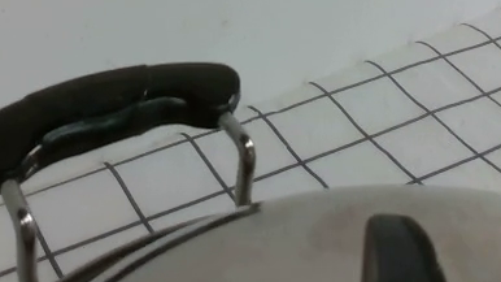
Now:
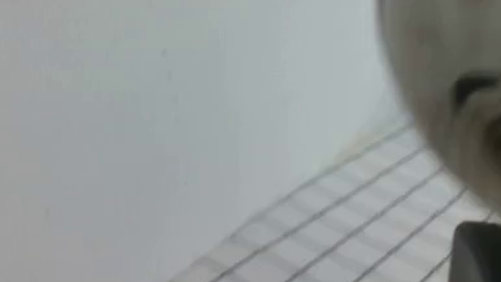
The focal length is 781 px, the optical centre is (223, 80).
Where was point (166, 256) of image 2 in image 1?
[452, 1]
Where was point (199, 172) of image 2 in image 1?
out of view
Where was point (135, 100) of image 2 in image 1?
out of view
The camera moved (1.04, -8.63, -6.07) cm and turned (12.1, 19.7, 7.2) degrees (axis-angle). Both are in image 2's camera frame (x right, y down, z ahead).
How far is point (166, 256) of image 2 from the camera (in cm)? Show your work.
Same point in image 1: (452, 1)
Lens distortion: small
Corrected for the turn = (452, 1) rotated by (-12.1, -19.7, -7.2) degrees = (176, 157)
Parallax in y = 157 - 256 = -99 px
Pixels from centre = 157 - 80 = 77 px
Depth = (focal length * move down - pixels from centre * move ahead) / parallax = (781 * (-8.63) - 77 * (-6.07)) / (-99) = (-6740.03 - (-467.39)) / (-99) = -6272.64 / (-99) = 63.4 cm
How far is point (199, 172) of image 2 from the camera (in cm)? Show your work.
Same point in image 1: out of view, so can't triangulate
Depth: about 64.6 cm
